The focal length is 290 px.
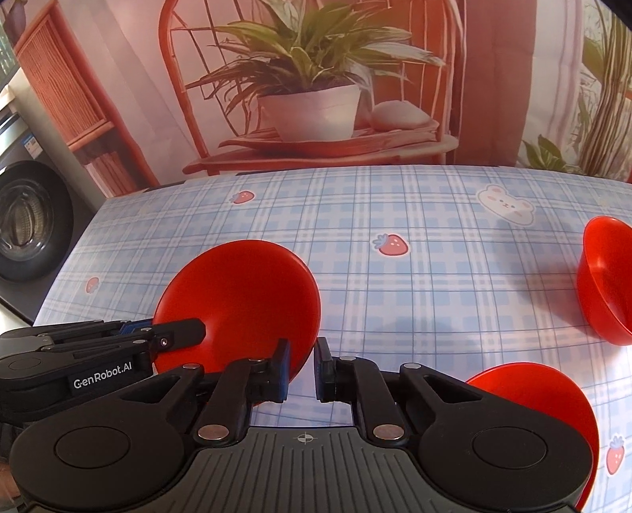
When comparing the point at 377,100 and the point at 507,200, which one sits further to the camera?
the point at 377,100

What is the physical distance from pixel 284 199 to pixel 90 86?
42.5 centimetres

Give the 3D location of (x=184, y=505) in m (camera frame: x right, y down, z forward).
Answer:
(-0.021, 0.040, 0.032)

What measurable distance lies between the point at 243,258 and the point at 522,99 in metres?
0.448

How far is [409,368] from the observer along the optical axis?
86 mm

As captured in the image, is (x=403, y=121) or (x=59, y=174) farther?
(x=59, y=174)

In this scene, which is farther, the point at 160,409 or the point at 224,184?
the point at 224,184

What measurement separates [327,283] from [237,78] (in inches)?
12.66

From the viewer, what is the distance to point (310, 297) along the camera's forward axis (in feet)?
0.548

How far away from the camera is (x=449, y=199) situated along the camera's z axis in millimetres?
279

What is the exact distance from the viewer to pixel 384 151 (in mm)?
438

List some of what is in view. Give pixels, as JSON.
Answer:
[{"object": "washing machine", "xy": [25, 224]}, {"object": "small red bowl", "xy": [606, 279]}]

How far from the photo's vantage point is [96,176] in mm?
511

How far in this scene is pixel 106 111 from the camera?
0.387m

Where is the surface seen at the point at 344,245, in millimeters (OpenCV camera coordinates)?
(25, -10, 267)

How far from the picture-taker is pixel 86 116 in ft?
1.268

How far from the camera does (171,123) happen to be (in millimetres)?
424

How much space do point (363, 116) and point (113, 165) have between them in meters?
0.486
